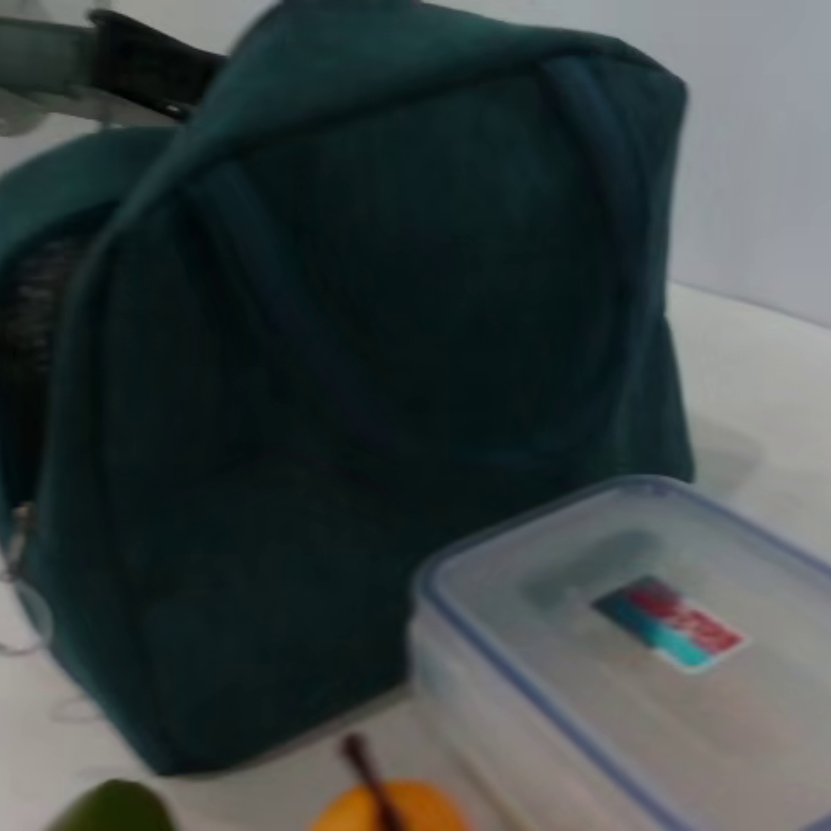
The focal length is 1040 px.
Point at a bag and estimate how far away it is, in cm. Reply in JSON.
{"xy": [303, 336], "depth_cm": 29.2}
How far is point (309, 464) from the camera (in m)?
0.309
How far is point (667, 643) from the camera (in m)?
0.280
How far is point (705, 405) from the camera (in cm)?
48.7
